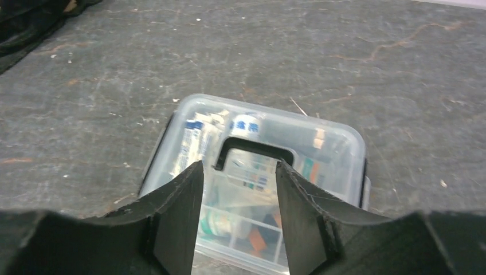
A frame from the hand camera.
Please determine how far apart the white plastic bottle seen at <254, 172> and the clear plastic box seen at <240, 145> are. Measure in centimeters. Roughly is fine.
roughly 3 centimetres

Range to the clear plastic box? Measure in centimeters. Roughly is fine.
roughly 27 centimetres

